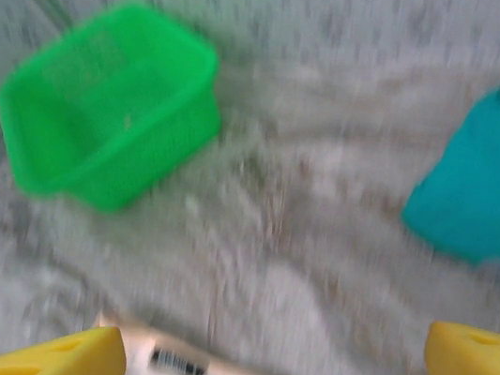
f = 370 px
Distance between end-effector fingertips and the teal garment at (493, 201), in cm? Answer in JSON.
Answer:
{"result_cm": 24.9}
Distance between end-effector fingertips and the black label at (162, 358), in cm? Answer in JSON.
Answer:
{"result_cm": 23.8}
